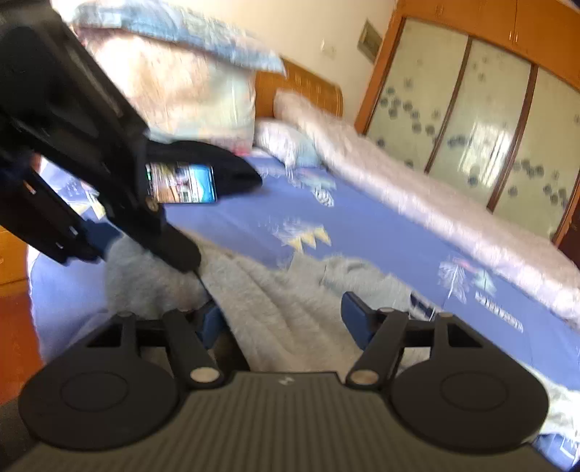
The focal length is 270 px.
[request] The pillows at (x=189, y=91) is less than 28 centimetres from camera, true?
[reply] no
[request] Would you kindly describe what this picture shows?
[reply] A black gripper is handling grey fabric over a bed in a room with patterned sliding wardrobe doors.
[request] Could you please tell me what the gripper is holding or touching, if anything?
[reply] A grey piece of cloth
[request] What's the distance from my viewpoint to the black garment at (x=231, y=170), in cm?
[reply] 56.8
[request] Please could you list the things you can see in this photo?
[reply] I can see a black gripper, grey cloth, a bed with a blue sheet, floral pillows, a lit phone, a black cloth and wardrobe doors.
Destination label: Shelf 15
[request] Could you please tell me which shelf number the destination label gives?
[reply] The destination label gives shelf 15.
